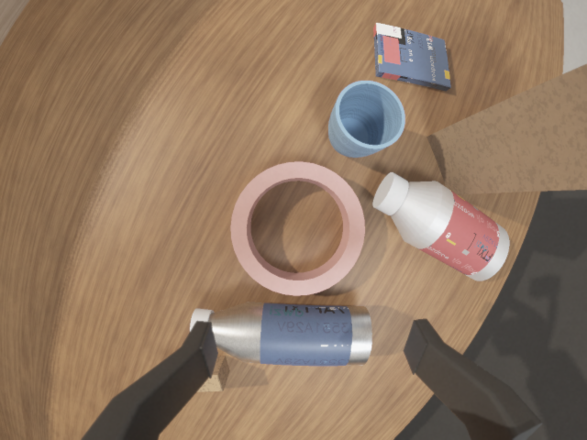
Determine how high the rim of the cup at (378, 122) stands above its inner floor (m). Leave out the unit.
0.060

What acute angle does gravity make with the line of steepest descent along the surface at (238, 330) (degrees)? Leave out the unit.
55

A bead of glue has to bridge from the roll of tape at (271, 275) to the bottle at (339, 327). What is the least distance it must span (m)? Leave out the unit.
0.009

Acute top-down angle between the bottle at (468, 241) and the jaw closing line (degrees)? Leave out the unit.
26

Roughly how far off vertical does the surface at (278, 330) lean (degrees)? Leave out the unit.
57

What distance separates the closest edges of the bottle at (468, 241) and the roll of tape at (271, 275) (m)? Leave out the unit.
0.009

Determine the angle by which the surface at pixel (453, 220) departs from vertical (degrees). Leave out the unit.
87

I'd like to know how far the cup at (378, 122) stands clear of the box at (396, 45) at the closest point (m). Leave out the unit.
0.046

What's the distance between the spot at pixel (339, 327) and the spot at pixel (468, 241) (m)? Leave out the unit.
0.114

